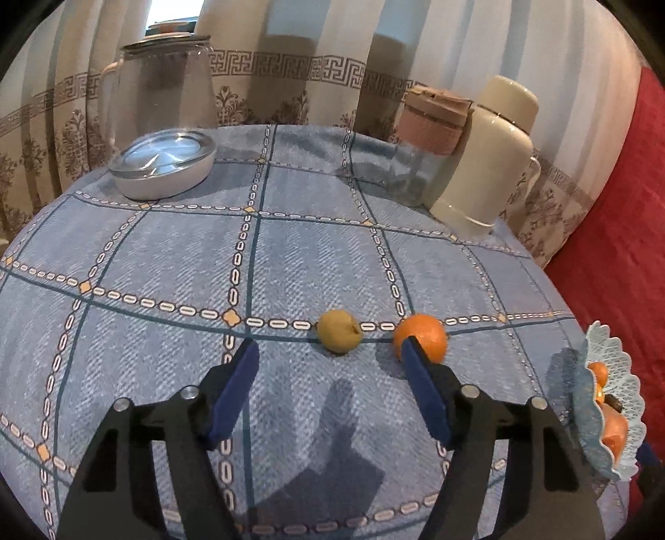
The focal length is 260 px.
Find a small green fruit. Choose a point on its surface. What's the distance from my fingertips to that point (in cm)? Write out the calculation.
Where the fingertips would meet: pixel (329, 340), depth ≈ 13.1 cm
Small green fruit: pixel (338, 329), depth ≈ 15.3 cm
Forward = object depth − fingertip depth = 15.3 − 13.1 = 2.2 cm
Right of the fingertips ≈ 0.5 cm
Down from the fingertips ≈ -0.1 cm
Straight-line distance = √(forward² + right² + down²) = √(2.2² + 0.5² + (-0.1)²) = 2.3 cm
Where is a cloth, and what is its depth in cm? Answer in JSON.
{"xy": [121, 297], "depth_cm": 13.8}
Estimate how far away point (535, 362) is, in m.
0.187
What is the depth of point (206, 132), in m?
0.290
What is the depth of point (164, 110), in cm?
22.5
